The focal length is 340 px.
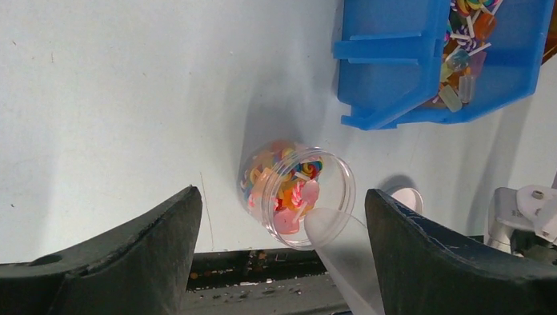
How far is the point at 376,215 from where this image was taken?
13.1 centimetres

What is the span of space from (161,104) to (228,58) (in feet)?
0.208

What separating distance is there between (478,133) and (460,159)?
0.048m

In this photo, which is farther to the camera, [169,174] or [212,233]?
[212,233]

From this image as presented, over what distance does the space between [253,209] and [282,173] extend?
47 mm

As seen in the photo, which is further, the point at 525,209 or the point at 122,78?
the point at 122,78

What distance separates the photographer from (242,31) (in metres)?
0.274

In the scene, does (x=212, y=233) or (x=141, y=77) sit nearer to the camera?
(x=141, y=77)

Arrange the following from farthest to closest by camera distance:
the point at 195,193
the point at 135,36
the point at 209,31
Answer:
the point at 209,31
the point at 135,36
the point at 195,193

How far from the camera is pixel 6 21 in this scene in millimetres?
203

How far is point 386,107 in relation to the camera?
270mm

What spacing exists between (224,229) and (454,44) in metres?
0.278

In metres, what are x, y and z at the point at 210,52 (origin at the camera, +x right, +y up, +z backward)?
(-0.053, 0.081, -0.265)

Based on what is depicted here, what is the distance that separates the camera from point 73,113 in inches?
9.07

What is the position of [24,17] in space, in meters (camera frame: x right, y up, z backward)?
(-0.152, 0.084, -0.206)

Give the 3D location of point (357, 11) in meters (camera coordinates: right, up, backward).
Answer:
(0.069, 0.128, -0.297)

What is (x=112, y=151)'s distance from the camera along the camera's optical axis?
0.248 meters

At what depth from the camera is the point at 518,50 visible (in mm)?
304

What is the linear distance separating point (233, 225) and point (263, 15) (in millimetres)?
182

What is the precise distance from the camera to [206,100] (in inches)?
10.74

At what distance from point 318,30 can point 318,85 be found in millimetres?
49

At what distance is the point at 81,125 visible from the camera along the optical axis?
23.5 cm

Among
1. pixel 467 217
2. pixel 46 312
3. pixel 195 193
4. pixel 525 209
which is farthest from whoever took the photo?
pixel 467 217
